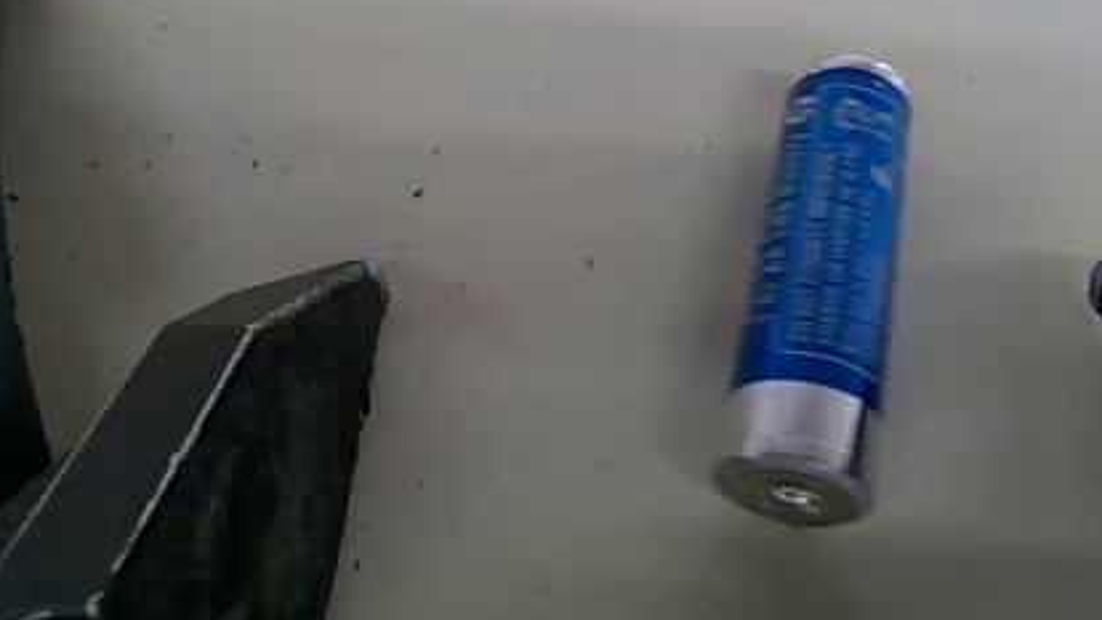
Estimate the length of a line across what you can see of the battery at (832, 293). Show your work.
True span ≈ 1.3 cm
Edge pixels: (753, 283), (890, 301)
Span in pixels = √((890 − 753)² + (301 − 283)²) = 138 px
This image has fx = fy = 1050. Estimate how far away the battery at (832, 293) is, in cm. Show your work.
Depth = focal length × true span / span in pixels = 1050 × 1.3 / 138 = 9.9 cm
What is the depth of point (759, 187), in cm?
11.8
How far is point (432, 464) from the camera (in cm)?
9.9
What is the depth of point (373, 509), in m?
0.096
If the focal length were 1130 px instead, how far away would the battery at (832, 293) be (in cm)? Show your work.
Depth = focal length × true span / span in pixels = 1130 × 1.3 / 138 = 10.6 cm
